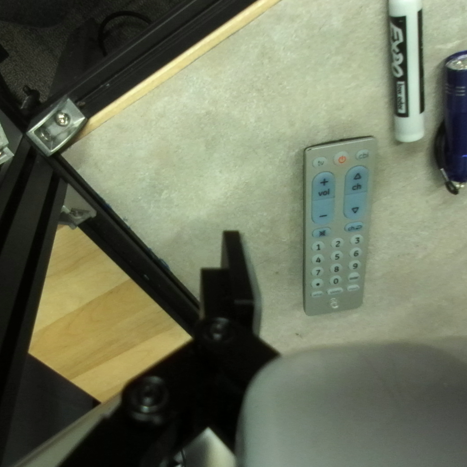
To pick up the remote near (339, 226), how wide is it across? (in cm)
Something like 4.9 cm.
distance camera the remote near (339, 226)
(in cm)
The remote near (339, 226) sits about 33.5 cm away.
